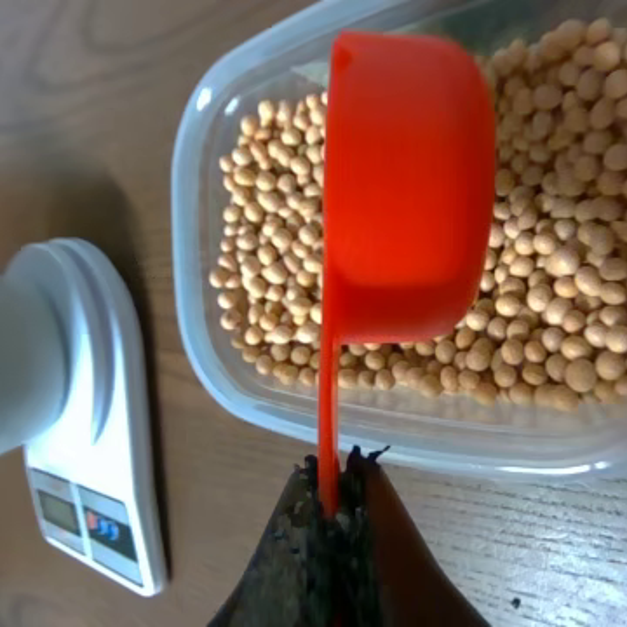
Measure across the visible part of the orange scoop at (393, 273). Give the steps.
Real span ≈ 2.9 cm
Edges: (324, 272), (479, 276)
Span in the image = √((479 − 324)² + (276 − 272)²) = 155 px
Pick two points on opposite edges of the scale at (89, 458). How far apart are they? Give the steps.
Real span ≈ 22.0 cm
Edges: (66, 240), (101, 572)
Span in the image = √((101 − 66)² + (572 − 240)²) = 334 px
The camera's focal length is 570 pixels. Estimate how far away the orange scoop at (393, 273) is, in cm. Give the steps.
Depth = focal length × real span / span in the image = 570 × 2.9 / 155 = 10.7 cm
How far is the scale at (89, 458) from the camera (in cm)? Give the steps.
Depth = focal length × real span / span in the image = 570 × 22.0 / 334 = 37.5 cm
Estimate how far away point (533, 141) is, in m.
0.138
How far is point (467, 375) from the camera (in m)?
0.149
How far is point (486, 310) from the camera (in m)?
0.150
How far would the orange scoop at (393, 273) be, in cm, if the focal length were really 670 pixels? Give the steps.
Depth = focal length × real span / span in the image = 670 × 2.9 / 155 = 12.5 cm
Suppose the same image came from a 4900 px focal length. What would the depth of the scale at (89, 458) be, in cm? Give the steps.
Depth = focal length × real span / span in the image = 4900 × 22.0 / 334 = 322.8 cm
